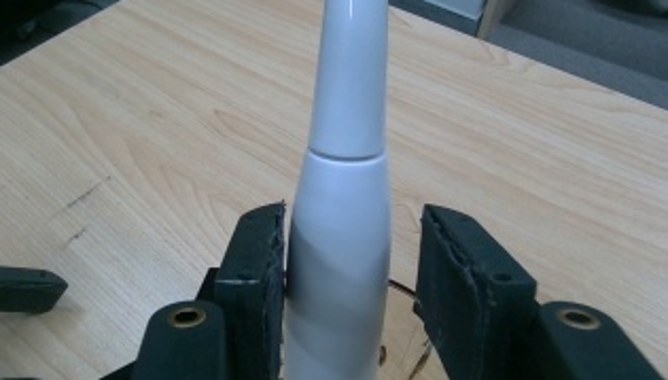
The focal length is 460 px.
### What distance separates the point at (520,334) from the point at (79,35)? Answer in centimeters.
Around 39.1 cm, point to point.

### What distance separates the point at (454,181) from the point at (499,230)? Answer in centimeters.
Around 3.9 cm, point to point.

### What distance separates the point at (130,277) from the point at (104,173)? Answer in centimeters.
Around 7.5 cm, point to point.

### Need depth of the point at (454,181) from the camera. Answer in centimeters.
Its depth is about 27.7 cm.

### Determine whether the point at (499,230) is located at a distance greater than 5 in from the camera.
yes

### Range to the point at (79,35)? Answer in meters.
Approximately 0.356 m.

